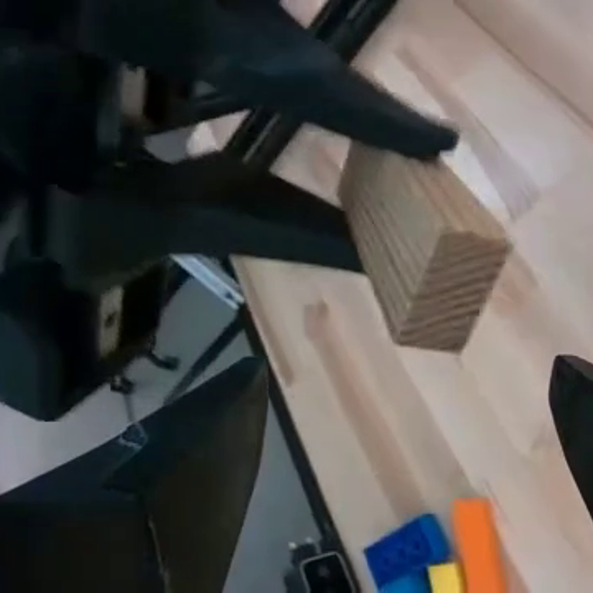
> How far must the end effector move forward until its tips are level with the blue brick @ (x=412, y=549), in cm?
about 20.8 cm
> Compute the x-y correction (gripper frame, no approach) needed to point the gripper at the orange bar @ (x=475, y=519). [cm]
6.2 cm to the right / 22.6 cm down
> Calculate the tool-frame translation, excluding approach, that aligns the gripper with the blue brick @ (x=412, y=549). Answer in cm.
1.9 cm to the right / 26.0 cm down
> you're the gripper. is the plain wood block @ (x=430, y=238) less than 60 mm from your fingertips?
yes
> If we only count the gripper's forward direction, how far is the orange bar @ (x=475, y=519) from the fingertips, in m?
about 0.202 m
